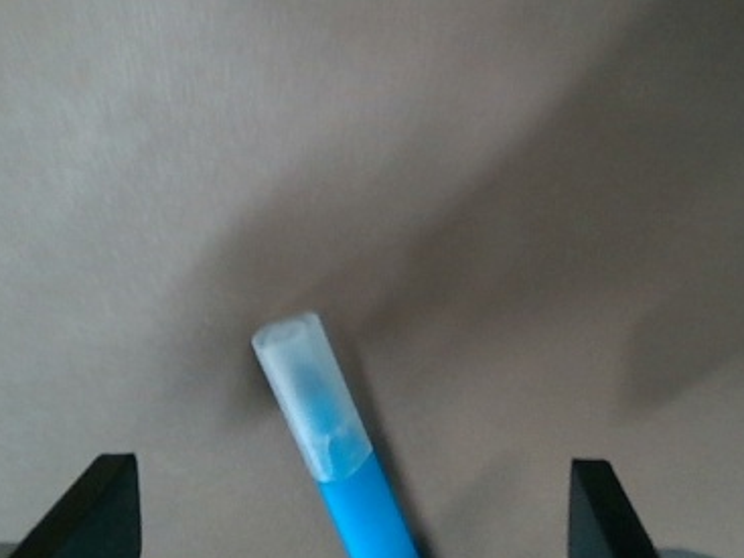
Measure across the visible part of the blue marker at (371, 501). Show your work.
Real span ≈ 1.6 cm
Opposite edges: (331, 518), (395, 491)
Span in pixels = √((395 − 331)² + (518 − 491)²) = 69 px
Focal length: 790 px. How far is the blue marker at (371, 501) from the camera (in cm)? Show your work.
Depth = focal length × real span / span in pixels = 790 × 1.6 / 69 = 18.3 cm
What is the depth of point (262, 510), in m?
0.192
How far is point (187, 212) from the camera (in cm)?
17.2
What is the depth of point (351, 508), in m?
0.180
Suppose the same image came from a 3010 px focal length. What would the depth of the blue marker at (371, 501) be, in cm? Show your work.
Depth = focal length × real span / span in pixels = 3010 × 1.6 / 69 = 69.8 cm
